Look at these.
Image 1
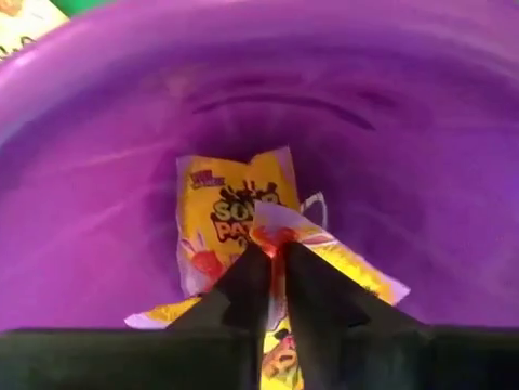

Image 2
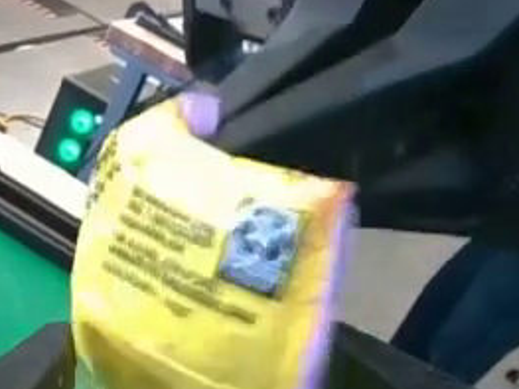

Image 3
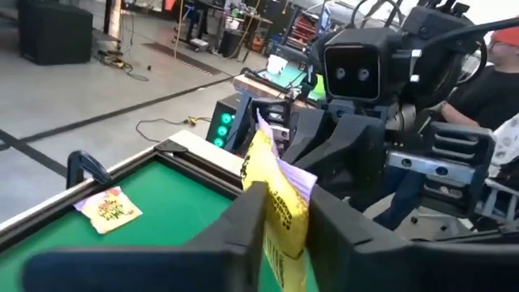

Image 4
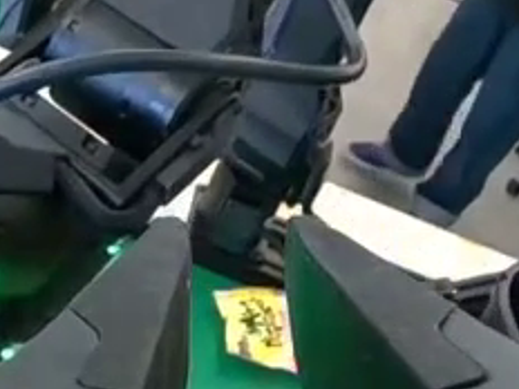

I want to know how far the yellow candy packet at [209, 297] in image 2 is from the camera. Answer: 0.09 m
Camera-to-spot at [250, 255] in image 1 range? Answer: 0.09 m
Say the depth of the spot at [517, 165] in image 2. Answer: 0.14 m
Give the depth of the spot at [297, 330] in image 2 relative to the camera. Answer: 0.09 m
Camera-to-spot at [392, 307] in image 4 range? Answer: 0.08 m
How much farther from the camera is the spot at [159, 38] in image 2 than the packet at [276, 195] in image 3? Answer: 1.61 m
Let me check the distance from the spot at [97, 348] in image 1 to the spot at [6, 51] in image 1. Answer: 0.18 m
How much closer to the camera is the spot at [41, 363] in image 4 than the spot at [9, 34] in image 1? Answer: 0.09 m
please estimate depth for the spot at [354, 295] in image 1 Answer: 0.07 m
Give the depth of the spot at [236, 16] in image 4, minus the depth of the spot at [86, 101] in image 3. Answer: -2.19 m
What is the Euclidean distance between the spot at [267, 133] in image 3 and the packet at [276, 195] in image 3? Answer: 0.03 m
